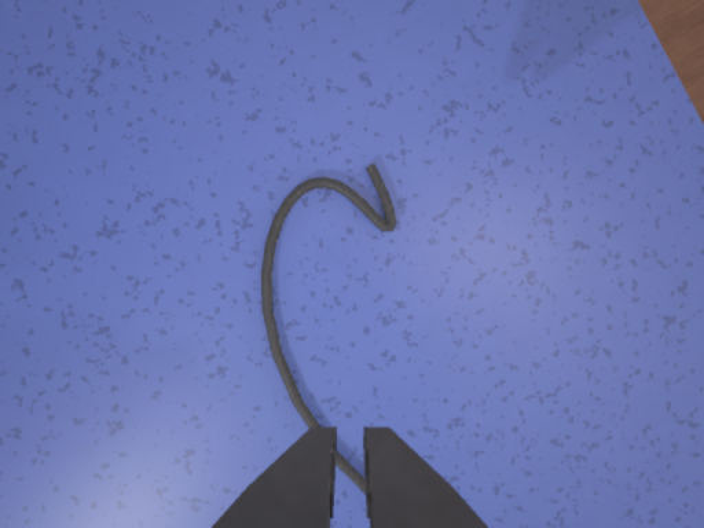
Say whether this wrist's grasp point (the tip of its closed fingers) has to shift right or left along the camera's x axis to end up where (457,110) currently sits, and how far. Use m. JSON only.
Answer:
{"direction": "right", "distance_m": 0.063}

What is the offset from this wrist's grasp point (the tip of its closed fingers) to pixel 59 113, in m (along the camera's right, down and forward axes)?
(-0.160, -0.128, 0.107)

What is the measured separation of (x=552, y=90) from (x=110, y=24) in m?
0.255

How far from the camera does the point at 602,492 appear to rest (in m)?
0.243

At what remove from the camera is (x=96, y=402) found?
0.708ft

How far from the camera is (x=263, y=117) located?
0.214 m

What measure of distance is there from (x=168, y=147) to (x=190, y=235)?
1.99 inches

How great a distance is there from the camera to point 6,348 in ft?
0.690

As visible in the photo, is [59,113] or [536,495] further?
[536,495]

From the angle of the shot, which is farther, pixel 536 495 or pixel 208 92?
pixel 536 495

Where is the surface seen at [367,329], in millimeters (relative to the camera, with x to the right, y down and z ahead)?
(10, 39, 225)

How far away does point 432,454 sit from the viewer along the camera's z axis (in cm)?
23.3

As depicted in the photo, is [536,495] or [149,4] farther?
[536,495]

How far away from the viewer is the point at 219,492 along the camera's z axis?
0.224 meters

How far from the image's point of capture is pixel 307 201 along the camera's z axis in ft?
0.717

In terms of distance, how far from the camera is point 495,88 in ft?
0.732

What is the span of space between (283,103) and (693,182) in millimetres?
258

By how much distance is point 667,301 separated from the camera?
0.239m

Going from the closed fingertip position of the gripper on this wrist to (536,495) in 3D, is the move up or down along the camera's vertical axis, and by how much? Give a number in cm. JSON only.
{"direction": "down", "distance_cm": 10.3}

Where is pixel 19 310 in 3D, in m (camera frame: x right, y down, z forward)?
(-0.186, 0.026, 0.210)

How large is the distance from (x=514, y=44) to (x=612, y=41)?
6.1cm

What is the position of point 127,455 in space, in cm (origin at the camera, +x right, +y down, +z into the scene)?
(-13.1, 11.2, 21.9)

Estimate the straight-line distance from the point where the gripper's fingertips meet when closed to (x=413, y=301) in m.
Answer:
0.135

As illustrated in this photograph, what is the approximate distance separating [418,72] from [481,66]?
0.038 m

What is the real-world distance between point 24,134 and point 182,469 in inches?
8.23
